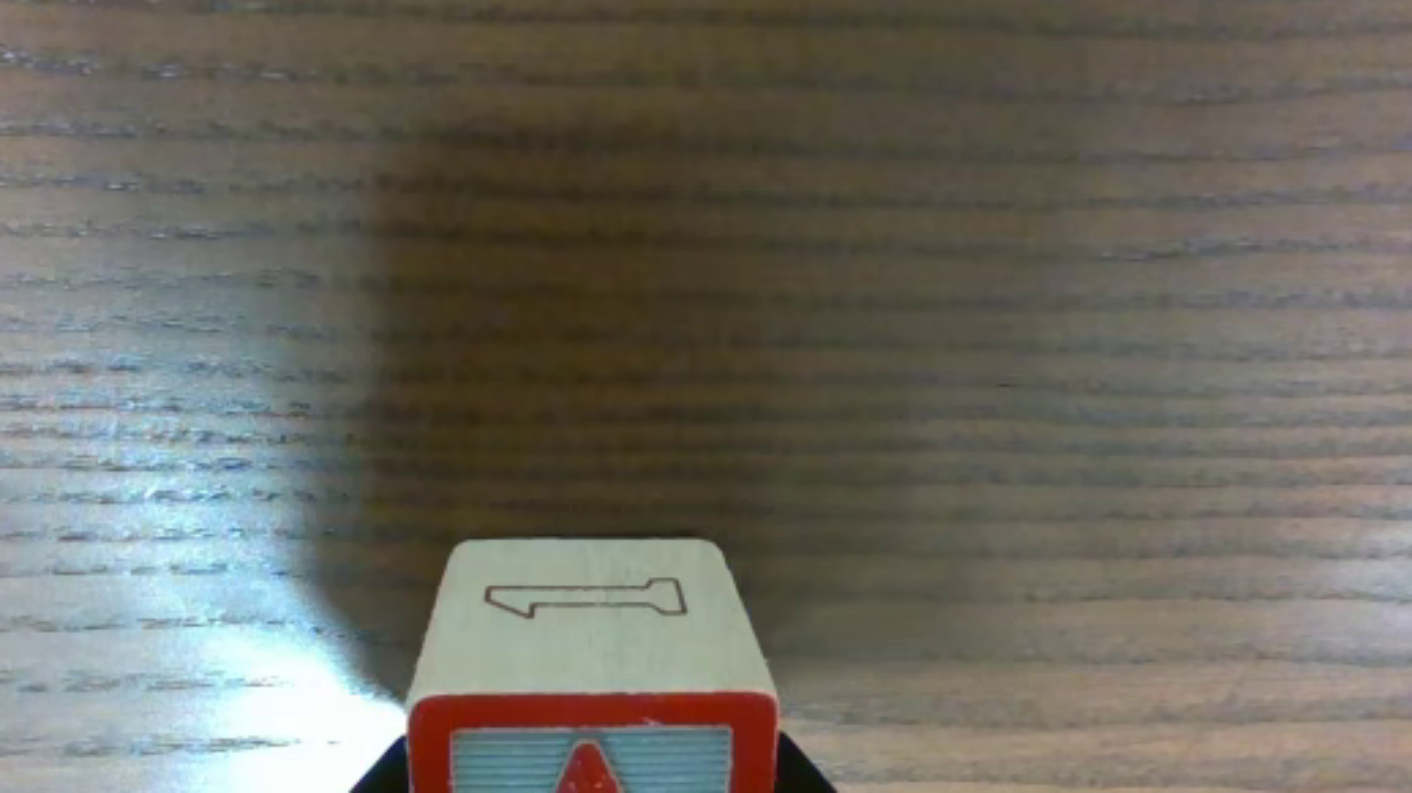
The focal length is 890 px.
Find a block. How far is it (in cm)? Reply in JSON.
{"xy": [592, 698], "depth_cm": 7.3}
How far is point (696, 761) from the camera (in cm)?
7.4
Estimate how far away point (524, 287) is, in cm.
8.8
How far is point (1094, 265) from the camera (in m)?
0.092
